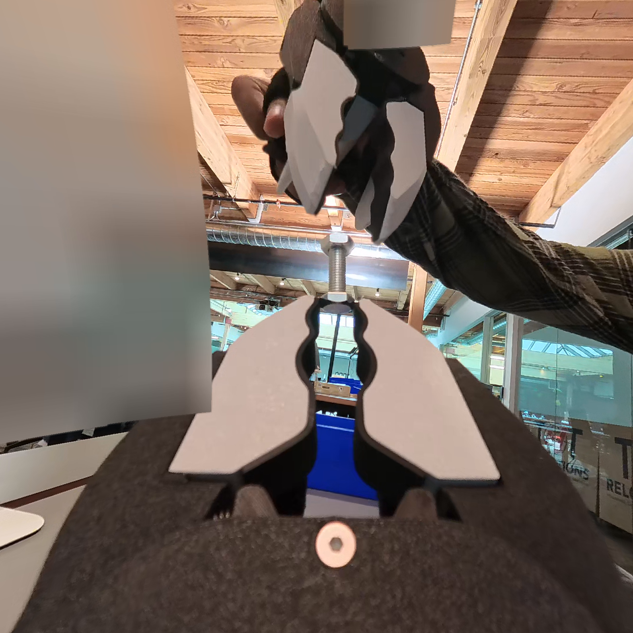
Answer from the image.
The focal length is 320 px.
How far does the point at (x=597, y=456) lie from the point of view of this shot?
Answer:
261 centimetres
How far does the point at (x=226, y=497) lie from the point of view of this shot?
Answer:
6 centimetres
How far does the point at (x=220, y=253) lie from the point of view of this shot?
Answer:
505 centimetres
